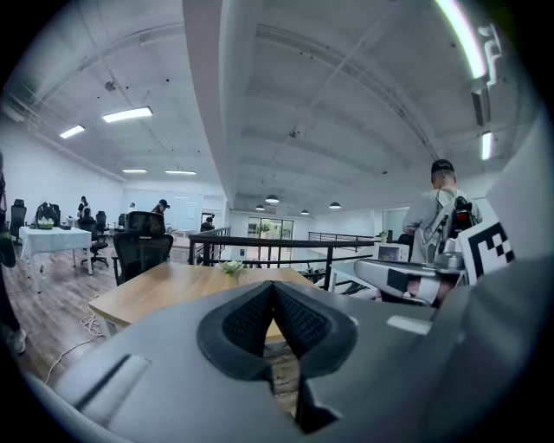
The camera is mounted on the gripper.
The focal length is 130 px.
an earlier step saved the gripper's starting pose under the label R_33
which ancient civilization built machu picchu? the inca
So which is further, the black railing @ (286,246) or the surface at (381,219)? The surface at (381,219)
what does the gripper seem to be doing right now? not holding anything, maybe waiting to start
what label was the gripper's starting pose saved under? the starting pose was saved under the label R_33.
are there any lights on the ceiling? yes, there are
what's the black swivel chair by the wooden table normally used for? sitting on
